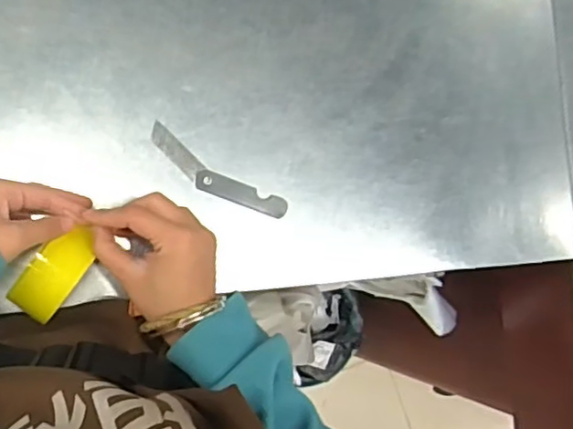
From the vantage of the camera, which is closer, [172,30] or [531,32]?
[172,30]

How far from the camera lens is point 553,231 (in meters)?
0.681

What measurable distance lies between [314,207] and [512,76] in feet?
0.811

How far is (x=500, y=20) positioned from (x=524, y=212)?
0.630ft

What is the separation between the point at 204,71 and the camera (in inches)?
22.10

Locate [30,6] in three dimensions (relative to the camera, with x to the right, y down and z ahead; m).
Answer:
(-0.225, -0.184, 0.513)

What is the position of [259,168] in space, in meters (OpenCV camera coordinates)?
(-0.029, -0.042, 0.576)

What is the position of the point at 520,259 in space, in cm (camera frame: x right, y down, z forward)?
(22.0, 4.6, 66.6)

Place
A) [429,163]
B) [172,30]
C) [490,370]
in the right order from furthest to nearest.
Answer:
[490,370] > [429,163] > [172,30]

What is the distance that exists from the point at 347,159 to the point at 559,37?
0.264m

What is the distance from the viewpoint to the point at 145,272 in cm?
42.8

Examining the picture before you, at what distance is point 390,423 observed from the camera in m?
1.461

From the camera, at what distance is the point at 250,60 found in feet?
1.893

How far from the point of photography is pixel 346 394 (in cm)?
146.9

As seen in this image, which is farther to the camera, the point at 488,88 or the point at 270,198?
the point at 488,88

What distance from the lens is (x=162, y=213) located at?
0.437 m

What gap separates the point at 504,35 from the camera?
67.9 centimetres

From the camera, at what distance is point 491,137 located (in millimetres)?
657

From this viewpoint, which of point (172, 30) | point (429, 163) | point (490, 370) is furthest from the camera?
point (490, 370)

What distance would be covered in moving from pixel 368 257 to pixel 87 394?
34.7 cm

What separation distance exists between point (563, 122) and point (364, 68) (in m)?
0.221

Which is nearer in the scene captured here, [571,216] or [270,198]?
[270,198]

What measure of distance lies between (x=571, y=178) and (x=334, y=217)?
252 mm
